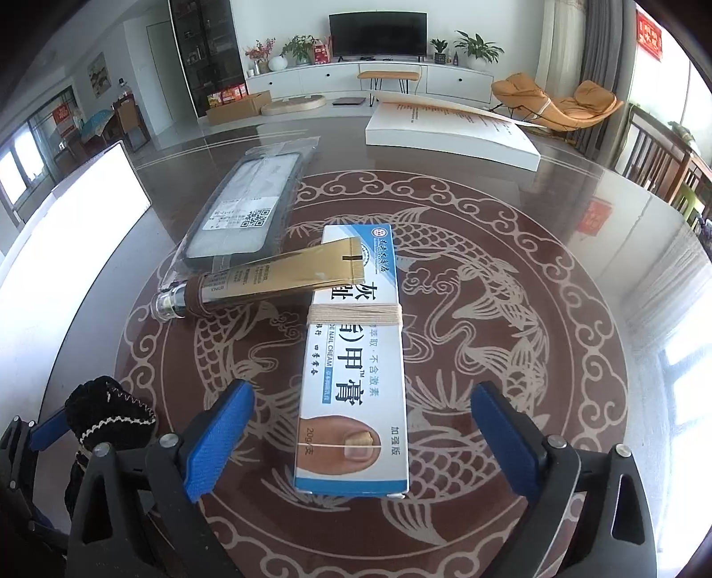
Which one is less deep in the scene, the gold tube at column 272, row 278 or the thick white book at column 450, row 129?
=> The gold tube
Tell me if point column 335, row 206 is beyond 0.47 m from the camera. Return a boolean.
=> False
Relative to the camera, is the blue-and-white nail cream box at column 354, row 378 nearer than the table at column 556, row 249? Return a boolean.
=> True
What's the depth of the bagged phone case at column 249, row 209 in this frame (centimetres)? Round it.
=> 20 cm
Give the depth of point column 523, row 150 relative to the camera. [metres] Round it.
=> 0.23 m
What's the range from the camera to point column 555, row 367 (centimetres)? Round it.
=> 13 cm
